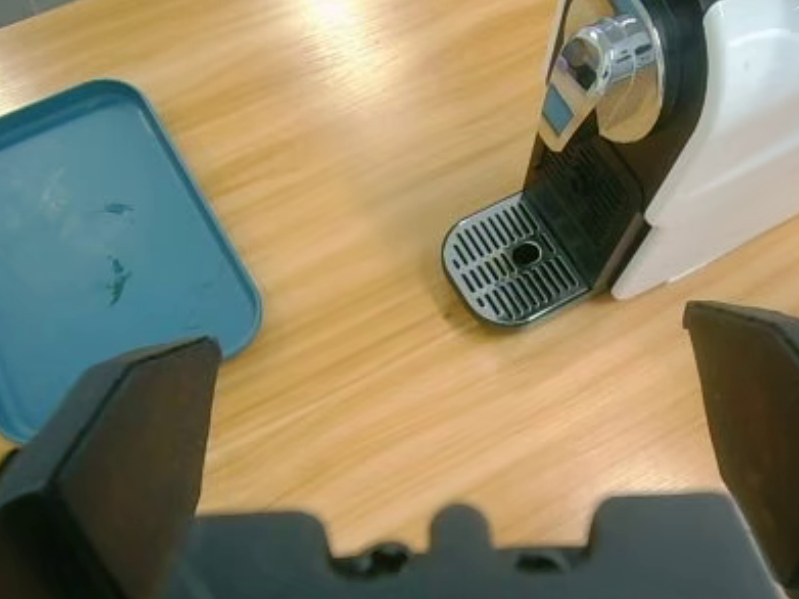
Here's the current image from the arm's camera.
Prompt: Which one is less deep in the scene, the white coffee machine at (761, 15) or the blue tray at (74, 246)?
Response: It looks like the white coffee machine is nearer.

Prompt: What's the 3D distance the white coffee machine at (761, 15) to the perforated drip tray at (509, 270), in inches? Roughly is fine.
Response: I get 8 in.

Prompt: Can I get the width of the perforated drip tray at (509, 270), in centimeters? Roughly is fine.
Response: It measures about 7 cm.

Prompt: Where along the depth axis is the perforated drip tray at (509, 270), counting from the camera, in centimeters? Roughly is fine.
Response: I'd say 39 cm.

